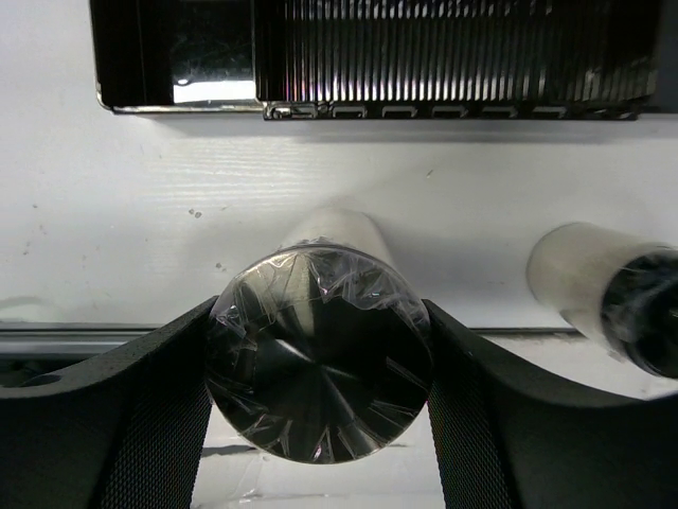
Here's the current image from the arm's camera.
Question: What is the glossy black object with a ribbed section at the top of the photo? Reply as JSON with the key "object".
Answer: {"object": "tray"}

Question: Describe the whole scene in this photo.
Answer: A gripper with two dark, textured fingers is around a pale container with a shiny dark round top, seen from above. Another pale container with a dark top is off to the right. A glossy black tray with a ribbed section lies along the top of the photo, on a scuffed white surface.

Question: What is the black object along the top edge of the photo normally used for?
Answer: Holding or sorting items

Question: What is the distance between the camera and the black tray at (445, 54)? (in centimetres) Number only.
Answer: 26

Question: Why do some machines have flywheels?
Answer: A flywheel stores energy as it spins, which helps keep the machine's speed steady.

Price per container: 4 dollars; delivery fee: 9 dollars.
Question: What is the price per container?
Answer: 4 dollars

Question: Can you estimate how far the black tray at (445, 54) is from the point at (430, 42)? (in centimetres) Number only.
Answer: 1

